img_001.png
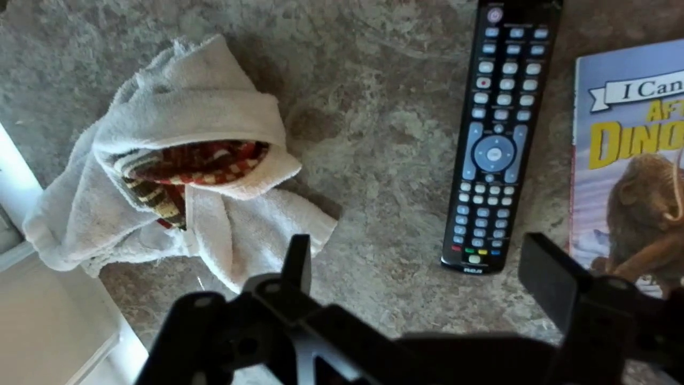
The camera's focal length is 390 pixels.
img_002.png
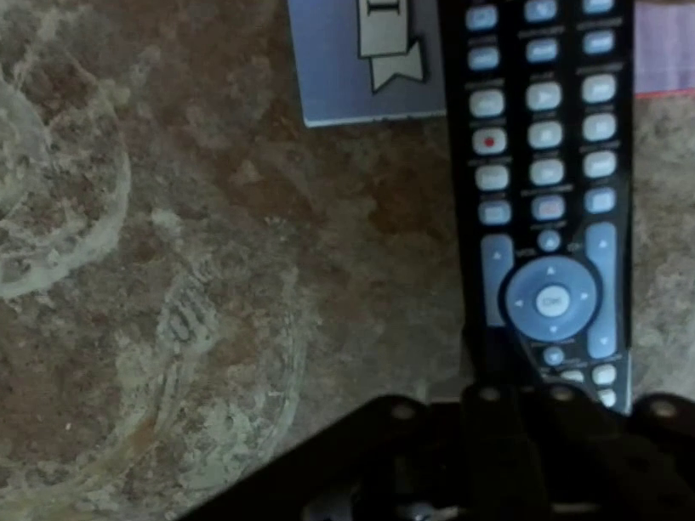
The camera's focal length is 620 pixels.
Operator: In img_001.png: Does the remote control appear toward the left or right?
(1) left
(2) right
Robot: 2
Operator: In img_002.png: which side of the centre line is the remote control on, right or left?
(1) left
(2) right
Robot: 2
